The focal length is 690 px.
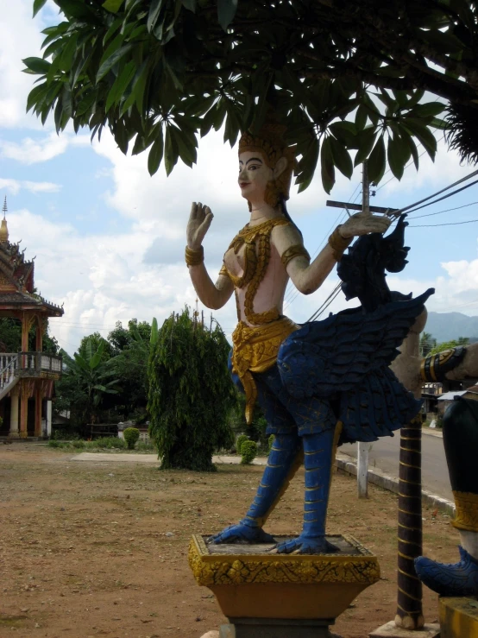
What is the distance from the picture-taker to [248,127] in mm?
3498

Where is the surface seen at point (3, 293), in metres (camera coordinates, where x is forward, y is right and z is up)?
(21.70, -7.34, 0.81)

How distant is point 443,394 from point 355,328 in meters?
0.60

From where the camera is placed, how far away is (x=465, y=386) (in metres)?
3.42

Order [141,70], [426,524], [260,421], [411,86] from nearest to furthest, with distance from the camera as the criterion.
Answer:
[141,70] → [411,86] → [426,524] → [260,421]

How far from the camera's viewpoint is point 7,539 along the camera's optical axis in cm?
726

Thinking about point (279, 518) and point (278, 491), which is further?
point (279, 518)

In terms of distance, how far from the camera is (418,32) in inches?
118

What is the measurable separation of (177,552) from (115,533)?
3.68 ft

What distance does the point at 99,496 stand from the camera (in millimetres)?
10109

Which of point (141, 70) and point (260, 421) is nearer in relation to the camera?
point (141, 70)

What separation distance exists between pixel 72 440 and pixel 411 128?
21.0 m

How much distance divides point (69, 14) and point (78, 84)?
1.68 feet

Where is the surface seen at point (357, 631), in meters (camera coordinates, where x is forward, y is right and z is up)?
(4.48, 0.76, -2.01)

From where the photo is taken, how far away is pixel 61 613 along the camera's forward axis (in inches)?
189

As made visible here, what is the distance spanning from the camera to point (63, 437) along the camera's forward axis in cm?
2452

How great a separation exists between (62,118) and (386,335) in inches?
68.4

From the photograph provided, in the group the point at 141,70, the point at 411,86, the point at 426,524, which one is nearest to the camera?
the point at 141,70

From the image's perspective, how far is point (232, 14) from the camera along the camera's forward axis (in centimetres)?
212

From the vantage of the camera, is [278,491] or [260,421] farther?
[260,421]

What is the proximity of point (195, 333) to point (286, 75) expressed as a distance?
10392 millimetres

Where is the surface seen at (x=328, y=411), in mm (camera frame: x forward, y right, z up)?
(3174, 408, -422)

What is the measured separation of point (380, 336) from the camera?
10.5 ft
